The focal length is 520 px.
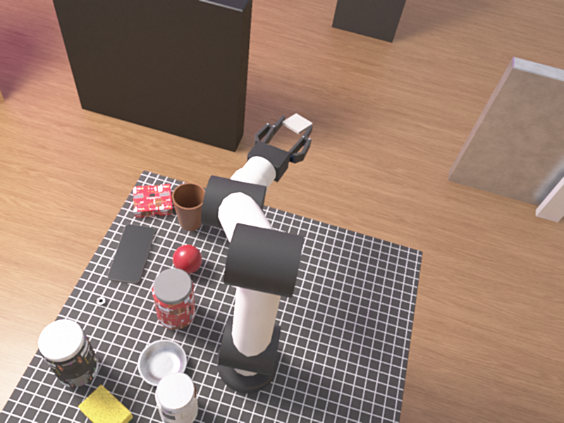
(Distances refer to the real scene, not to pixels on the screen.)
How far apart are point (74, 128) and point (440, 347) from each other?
1.895m

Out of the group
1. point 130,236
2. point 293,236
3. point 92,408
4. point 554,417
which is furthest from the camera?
point 554,417

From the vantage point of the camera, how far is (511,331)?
82.52 inches

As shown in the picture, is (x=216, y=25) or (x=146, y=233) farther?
(x=216, y=25)

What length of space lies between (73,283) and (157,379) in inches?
43.18

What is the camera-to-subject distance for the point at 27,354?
6.039ft

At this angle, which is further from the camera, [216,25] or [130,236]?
[216,25]

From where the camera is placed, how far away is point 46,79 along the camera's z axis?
104.27 inches

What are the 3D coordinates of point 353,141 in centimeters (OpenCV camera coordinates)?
(35.8, -35.1, 262.5)

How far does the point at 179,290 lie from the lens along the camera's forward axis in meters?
1.050

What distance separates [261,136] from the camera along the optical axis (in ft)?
3.799

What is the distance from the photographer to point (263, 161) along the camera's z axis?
3.447ft

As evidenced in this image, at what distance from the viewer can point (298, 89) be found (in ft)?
9.207

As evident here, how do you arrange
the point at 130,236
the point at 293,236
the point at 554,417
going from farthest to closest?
the point at 554,417
the point at 130,236
the point at 293,236

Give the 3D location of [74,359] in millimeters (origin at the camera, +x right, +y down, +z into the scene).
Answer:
(-376, 267, 948)

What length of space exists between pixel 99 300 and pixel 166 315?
0.597ft

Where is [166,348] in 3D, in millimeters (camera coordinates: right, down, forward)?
(-244, 290, 1107)

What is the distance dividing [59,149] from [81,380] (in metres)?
1.625

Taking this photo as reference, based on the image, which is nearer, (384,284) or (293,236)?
(293,236)

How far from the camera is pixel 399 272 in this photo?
1.289m

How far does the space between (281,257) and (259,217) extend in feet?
0.417

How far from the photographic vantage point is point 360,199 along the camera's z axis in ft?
7.913

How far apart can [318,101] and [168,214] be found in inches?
64.71
